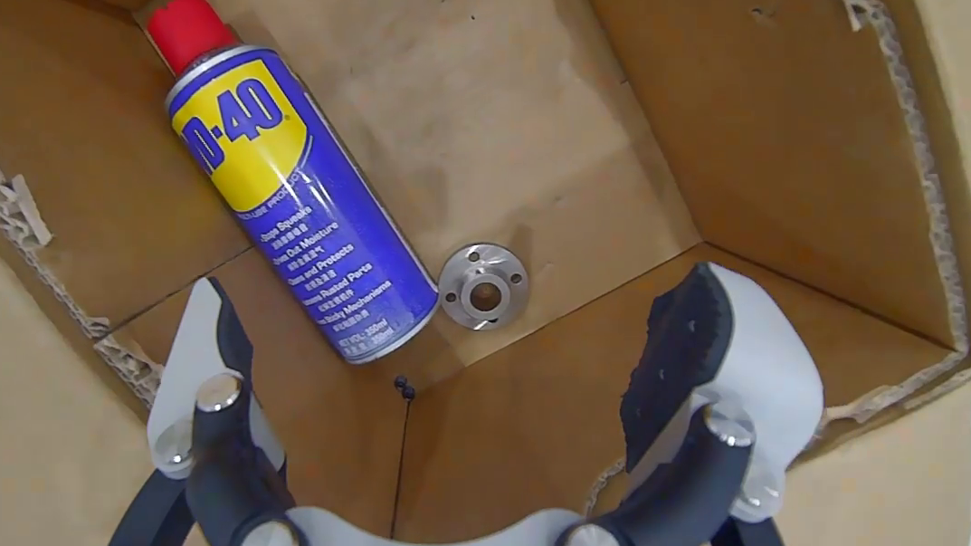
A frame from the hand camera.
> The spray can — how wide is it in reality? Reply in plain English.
The width across the spray can works out to 59 millimeters.
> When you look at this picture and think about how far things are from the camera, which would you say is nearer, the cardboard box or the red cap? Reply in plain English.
The cardboard box and the red cap differ in depth, and the closer of them is the red cap.
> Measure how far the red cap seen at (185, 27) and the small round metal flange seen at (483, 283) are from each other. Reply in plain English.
The distance separating the red cap seen at (185, 27) and the small round metal flange seen at (483, 283) is roughly 198 millimeters.
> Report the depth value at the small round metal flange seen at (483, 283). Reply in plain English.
The small round metal flange seen at (483, 283) lies at roughly 265 millimeters from the camera.
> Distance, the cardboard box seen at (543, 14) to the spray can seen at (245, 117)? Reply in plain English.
The distance separating the cardboard box seen at (543, 14) and the spray can seen at (245, 117) is roughly 162 millimeters.
